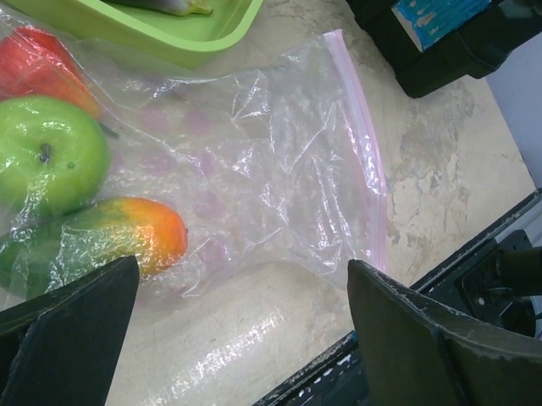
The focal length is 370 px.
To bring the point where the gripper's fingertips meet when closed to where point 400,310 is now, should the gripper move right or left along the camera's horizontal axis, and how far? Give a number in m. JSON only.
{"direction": "right", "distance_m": 0.045}

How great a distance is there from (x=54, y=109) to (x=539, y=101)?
0.78m

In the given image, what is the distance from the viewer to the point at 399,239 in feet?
1.46

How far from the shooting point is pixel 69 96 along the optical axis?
246 mm

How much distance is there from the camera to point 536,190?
0.66 m

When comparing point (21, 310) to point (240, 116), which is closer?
point (21, 310)

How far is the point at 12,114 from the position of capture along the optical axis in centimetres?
20.5

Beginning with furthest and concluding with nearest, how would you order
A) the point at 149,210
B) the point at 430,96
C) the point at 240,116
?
the point at 430,96, the point at 240,116, the point at 149,210

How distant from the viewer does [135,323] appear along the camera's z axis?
0.27 metres

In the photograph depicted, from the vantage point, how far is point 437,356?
7.4 cm

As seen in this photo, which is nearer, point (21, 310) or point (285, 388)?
point (21, 310)

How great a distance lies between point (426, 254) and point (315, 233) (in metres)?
0.24

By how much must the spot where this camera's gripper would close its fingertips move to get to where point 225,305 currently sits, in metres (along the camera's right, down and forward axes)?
(-0.027, 0.063, 0.165)

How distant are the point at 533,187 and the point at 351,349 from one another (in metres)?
0.52

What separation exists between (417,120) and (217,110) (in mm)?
311

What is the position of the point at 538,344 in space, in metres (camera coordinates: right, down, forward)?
(0.049, 0.026, 0.067)

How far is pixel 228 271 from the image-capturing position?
1.048ft

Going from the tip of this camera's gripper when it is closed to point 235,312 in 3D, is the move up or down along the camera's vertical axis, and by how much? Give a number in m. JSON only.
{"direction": "down", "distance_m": 0.070}

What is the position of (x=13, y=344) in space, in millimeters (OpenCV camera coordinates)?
(-51, 28, 70)

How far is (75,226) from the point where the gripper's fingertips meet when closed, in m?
0.12

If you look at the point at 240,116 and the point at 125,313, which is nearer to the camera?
the point at 125,313

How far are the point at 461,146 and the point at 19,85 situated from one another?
0.57m

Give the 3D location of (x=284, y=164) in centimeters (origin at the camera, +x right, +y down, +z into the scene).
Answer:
(1.1, -3.1, 29.5)

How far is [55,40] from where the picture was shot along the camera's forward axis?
0.24 m

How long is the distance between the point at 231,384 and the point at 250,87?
237 mm

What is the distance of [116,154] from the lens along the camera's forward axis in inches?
11.64

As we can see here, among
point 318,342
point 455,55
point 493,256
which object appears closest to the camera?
point 318,342
